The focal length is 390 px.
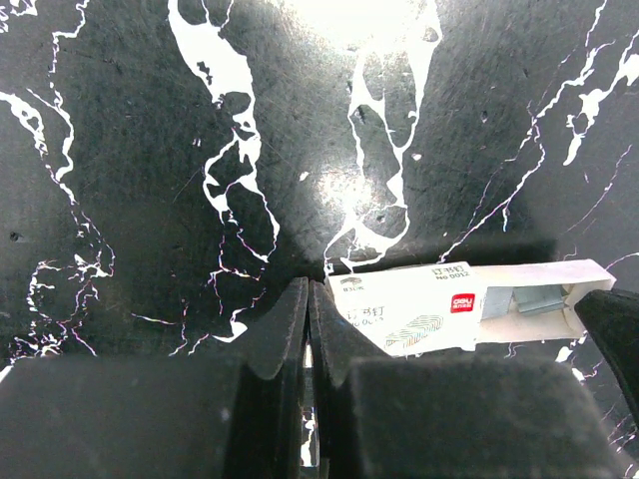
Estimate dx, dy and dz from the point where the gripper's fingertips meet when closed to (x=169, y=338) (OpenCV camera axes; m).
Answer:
(-0.054, 0.019, 0.003)

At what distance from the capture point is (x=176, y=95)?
0.376 feet

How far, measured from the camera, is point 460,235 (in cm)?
15.0

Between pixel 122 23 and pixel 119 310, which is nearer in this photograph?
pixel 122 23

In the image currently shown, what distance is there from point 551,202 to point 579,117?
32 mm

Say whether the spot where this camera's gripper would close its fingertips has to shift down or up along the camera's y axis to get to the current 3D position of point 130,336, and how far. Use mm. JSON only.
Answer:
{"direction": "down", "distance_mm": 18}

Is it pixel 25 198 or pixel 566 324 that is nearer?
pixel 25 198

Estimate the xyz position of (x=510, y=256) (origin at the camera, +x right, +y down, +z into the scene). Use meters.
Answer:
(0.081, 0.006, 0.159)

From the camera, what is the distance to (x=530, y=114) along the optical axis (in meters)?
0.13

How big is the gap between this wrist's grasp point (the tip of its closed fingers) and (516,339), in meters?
0.09

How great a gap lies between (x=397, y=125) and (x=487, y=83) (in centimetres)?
3.2

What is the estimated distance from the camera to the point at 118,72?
11.0 cm

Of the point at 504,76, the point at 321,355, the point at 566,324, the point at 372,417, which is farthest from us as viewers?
the point at 566,324

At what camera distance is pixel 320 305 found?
0.371 feet

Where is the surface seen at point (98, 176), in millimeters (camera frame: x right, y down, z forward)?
(-67, -21, 122)

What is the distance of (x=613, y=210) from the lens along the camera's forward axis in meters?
0.15

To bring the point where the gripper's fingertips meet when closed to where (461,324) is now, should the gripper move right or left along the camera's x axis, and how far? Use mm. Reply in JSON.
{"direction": "right", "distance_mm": 56}

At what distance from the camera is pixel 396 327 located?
0.14 meters

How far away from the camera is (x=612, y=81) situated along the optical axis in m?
0.13

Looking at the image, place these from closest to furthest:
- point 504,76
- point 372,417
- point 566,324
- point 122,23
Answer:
point 372,417, point 122,23, point 504,76, point 566,324

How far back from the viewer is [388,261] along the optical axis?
151mm

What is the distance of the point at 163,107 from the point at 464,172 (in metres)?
0.10

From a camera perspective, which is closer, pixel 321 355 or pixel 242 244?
pixel 321 355

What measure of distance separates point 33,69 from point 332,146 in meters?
0.09

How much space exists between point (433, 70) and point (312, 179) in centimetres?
5.1

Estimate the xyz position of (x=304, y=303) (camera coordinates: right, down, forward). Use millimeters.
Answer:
(-3, 19, 122)

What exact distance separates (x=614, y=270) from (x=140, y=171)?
19.7 centimetres
